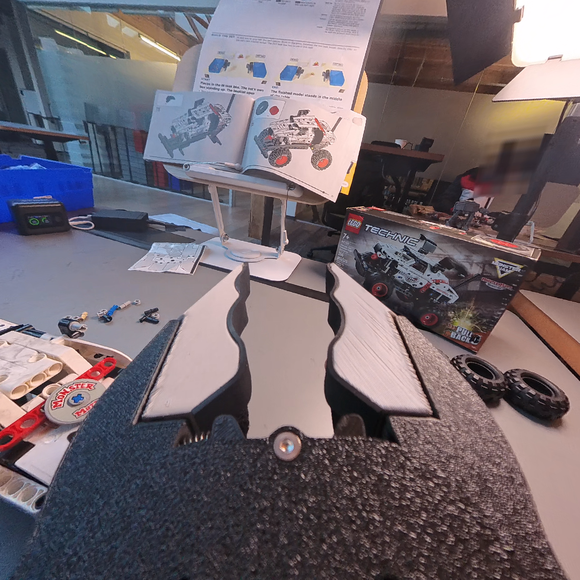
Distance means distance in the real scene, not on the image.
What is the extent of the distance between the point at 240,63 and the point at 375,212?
1.126 feet

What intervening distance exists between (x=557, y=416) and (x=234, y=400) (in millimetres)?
355

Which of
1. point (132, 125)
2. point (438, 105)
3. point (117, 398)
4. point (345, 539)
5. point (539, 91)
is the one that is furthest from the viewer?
point (132, 125)

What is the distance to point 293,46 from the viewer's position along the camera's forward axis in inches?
15.99

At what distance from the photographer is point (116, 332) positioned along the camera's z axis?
0.919 ft

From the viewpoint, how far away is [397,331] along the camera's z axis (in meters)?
0.087

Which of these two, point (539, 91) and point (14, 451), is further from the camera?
point (539, 91)

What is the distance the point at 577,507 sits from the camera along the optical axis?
188 millimetres

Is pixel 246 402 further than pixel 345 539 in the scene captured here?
Yes

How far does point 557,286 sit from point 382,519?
6.968 ft

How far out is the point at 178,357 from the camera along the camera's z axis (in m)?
0.076

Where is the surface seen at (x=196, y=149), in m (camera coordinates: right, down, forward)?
(-0.162, -0.245, 0.424)

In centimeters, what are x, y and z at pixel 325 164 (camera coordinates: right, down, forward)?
(5.6, -20.0, 38.8)

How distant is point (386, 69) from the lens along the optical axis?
293.7 cm

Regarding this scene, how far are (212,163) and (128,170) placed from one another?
564.6 centimetres

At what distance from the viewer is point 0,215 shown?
49.4cm

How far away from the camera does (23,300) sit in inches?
12.07
